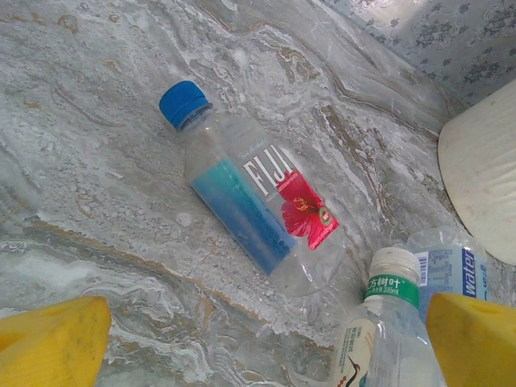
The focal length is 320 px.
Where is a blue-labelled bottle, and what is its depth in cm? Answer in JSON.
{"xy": [246, 176], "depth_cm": 19.5}
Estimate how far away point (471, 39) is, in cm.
46.0
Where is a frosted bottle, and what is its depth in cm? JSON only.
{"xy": [384, 350], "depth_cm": 20.5}
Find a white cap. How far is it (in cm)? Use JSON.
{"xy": [398, 257], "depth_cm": 26.2}
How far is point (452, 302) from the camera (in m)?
0.08
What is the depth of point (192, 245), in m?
0.22
